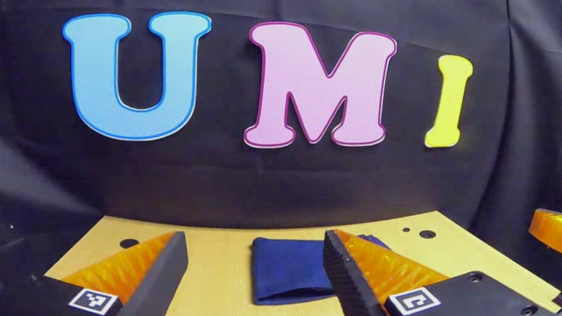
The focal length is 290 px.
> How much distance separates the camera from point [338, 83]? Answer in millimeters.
610 millimeters
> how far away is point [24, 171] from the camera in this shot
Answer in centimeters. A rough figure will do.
56 centimeters
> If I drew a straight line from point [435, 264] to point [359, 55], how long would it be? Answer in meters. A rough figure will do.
0.65 meters
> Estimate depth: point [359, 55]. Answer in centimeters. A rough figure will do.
59 centimeters
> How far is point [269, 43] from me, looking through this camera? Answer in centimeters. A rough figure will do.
55 centimeters
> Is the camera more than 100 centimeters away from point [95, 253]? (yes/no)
no
